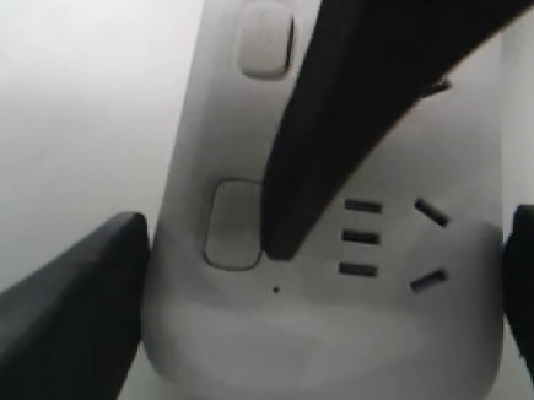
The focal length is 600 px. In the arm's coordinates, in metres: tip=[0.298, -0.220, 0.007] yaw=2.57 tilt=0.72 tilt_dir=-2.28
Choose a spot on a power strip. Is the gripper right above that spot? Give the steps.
Power strip: at (336, 339)
Going straight down, the gripper lands at: (330, 277)
Error right in the picture ~ 0.000 m
Error up in the picture ~ -0.012 m
Picture right, in the arm's axes = (cos(yaw), sin(yaw)) = (cos(2.57), sin(2.57)) = (-0.841, 0.541)
Picture up, in the arm's axes = (-sin(yaw), cos(yaw)) = (-0.541, -0.841)
Move = error right * picture right + error up * picture up = 0.000 * (-0.841, 0.541) + (-0.012) * (-0.541, -0.841) = (0.006, 0.010) m
Target = tip + move = (0.298, -0.220) + (0.006, 0.010) = (0.304, -0.210) m
Length of the move = sqrt(0.006**2 + 0.010**2) = 0.012 m
Lined up (within 0.02 m)? 0.012 < 0.02, so yes
